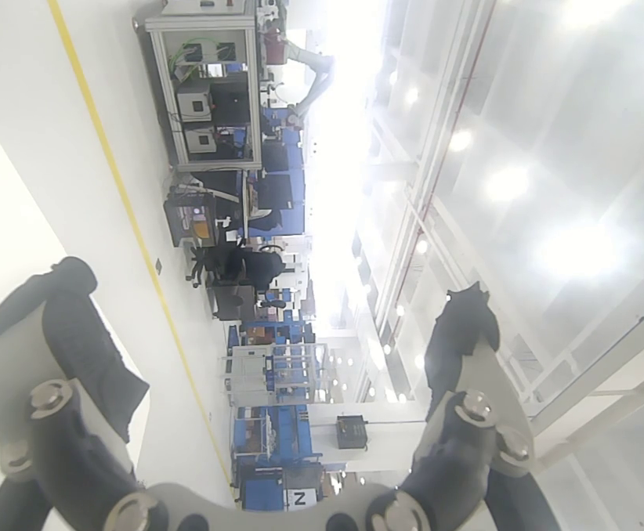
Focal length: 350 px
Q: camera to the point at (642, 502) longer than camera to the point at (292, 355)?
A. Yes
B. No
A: B.
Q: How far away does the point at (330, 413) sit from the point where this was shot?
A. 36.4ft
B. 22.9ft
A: B.
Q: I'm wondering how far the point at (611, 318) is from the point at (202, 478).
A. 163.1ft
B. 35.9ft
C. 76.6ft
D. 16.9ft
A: D.
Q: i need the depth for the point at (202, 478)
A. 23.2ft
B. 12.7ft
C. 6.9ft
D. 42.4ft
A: B.
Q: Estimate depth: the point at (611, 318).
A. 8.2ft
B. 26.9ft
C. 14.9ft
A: C.
